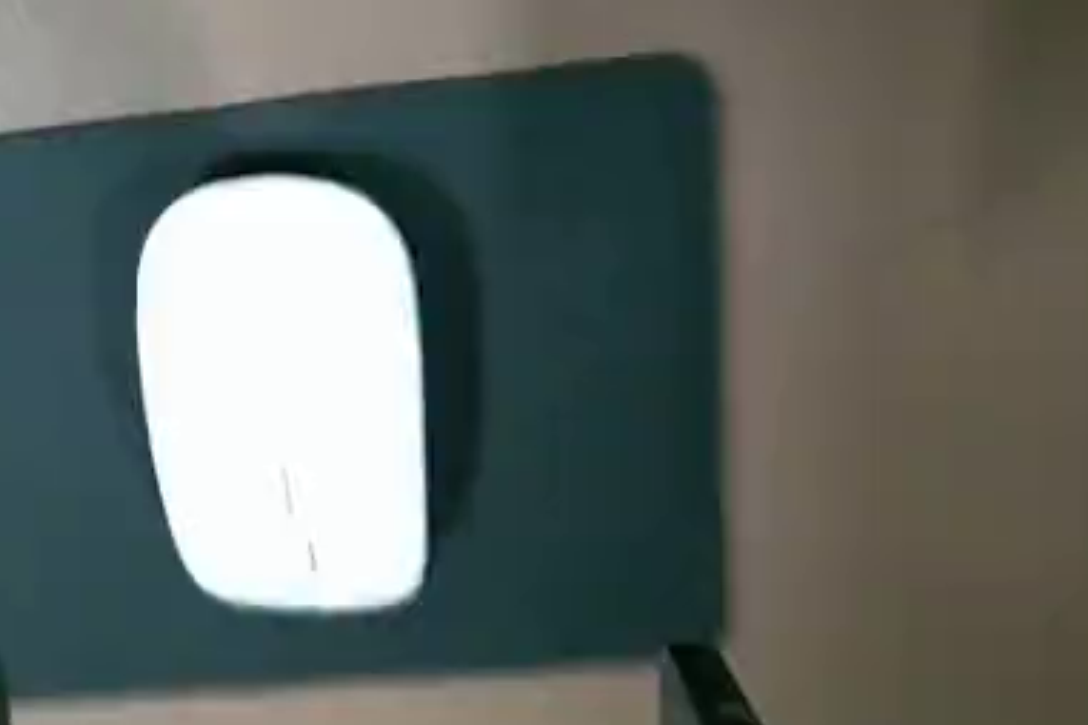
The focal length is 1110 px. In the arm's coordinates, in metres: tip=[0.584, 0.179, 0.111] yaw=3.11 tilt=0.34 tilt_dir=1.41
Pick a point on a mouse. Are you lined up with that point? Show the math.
Mouse: at (286, 383)
Spot straight below the gripper: (382, 346)
Error right in the picture: about -0.021 m
Error up in the picture: about -0.011 m
Picture right, in the arm's axes = (cos(yaw), sin(yaw)) = (cos(3.11), sin(3.11)) = (-1.000, 0.032)
Picture up, in the arm's axes = (-sin(yaw), cos(yaw)) = (-0.032, -1.000)
Move = error right * picture right + error up * picture up = -0.021 * (-1.000, 0.032) + (-0.011) * (-0.032, -1.000) = (0.021, 0.010) m
New position = tip + move = (0.584, 0.179) + (0.021, 0.010) = (0.605, 0.189) m
Distance to move = sqrt(0.021^2 + 0.010^2) = 0.023 m
Lined up (within 0.02 m)? 0.023 >= 0.02, so no
